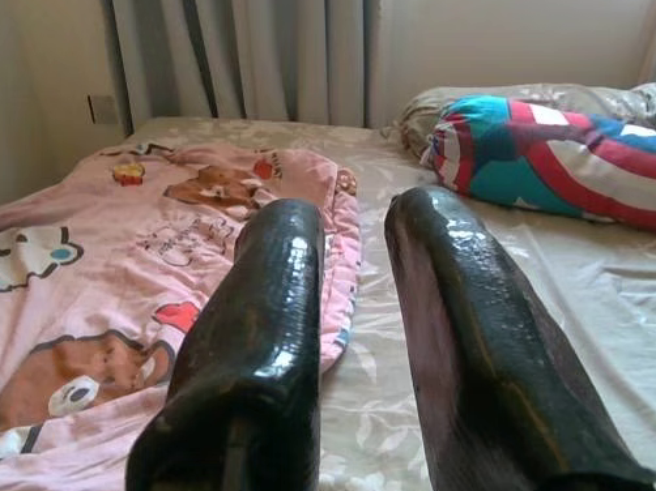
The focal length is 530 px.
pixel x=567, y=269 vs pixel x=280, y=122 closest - pixel x=567, y=269
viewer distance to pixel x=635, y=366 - 25.4 in
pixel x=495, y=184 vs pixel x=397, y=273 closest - pixel x=397, y=273
